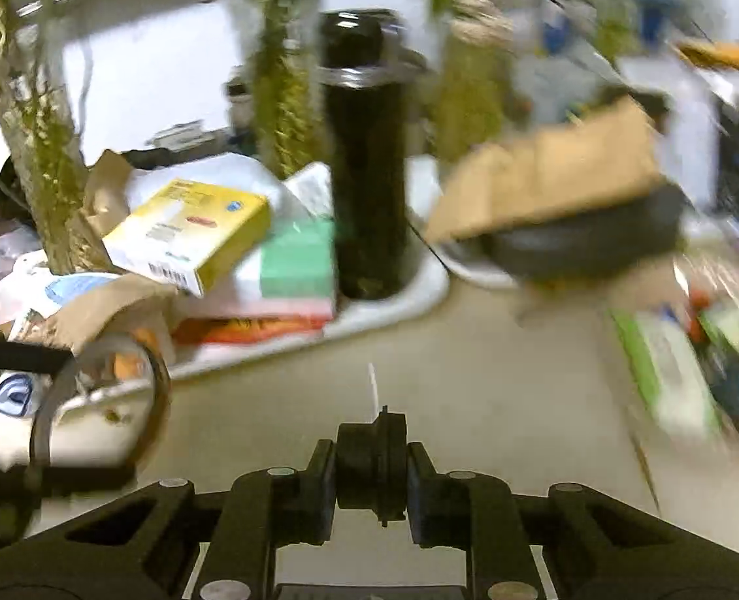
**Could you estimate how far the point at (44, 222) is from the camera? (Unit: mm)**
429mm.

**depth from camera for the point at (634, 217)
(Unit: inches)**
14.4in.

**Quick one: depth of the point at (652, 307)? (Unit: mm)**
366mm.

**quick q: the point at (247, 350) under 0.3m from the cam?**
No.

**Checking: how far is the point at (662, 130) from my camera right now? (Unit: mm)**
481mm.

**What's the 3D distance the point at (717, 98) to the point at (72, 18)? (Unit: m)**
1.089m.

